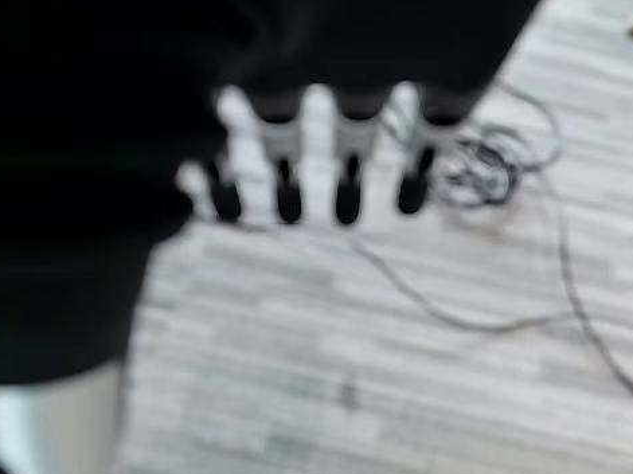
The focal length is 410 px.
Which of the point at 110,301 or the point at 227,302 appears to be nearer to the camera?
the point at 110,301

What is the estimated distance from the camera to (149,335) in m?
0.437

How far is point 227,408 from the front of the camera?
39.4cm

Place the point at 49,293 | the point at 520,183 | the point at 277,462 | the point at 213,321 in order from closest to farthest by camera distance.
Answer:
the point at 49,293 < the point at 277,462 < the point at 213,321 < the point at 520,183

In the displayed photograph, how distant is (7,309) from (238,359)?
14.98 inches

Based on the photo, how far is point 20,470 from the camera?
7.3cm

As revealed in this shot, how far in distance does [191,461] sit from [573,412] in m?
0.386

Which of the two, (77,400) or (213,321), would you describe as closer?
(77,400)

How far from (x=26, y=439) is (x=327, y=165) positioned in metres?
0.559

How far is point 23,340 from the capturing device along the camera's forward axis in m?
0.067

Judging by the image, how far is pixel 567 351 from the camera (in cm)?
44.2

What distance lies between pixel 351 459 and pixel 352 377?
0.260 feet

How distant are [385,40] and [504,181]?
0.607m

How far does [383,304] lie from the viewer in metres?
0.472

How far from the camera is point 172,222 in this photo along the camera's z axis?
7.0 centimetres

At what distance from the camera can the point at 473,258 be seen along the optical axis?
1.702 feet

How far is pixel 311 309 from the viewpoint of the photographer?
46.3 centimetres

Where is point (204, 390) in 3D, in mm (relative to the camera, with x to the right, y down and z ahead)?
(-111, 153, 404)

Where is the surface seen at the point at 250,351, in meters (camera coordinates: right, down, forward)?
(-0.070, 0.122, 0.430)

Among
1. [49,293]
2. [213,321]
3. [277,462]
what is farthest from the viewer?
[213,321]

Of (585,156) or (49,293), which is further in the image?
(585,156)

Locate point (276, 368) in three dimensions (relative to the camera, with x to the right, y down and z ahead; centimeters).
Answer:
(-4.2, 13.8, 42.0)

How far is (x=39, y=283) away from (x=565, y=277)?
574 mm
